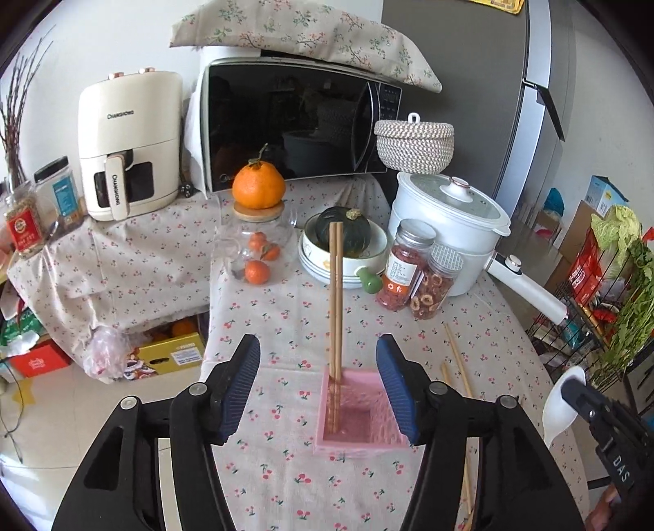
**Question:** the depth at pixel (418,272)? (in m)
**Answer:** Looks like 0.362 m.

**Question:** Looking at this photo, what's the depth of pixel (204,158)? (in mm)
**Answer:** I'd say 388 mm.

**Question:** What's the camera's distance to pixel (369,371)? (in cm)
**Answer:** Looks like 21.7 cm.

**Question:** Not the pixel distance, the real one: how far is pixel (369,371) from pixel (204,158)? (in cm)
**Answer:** 43.3 cm

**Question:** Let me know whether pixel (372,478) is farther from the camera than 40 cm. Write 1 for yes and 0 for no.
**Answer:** 0

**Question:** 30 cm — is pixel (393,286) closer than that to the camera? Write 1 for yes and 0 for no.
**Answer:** 0

